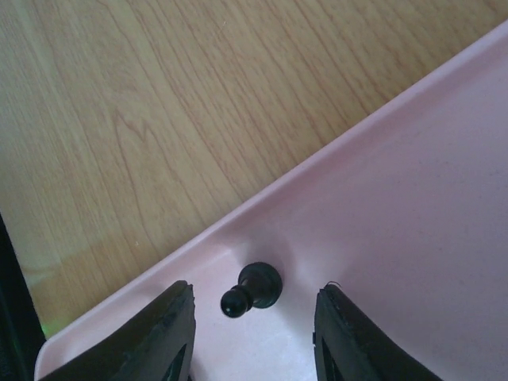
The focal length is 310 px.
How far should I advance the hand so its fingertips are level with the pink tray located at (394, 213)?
7 mm
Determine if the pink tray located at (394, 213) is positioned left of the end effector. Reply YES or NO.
NO
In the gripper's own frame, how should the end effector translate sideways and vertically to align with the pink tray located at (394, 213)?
right: 39 mm, up: 27 mm
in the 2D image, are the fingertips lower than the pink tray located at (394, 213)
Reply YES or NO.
YES
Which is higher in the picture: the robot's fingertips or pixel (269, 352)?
the robot's fingertips
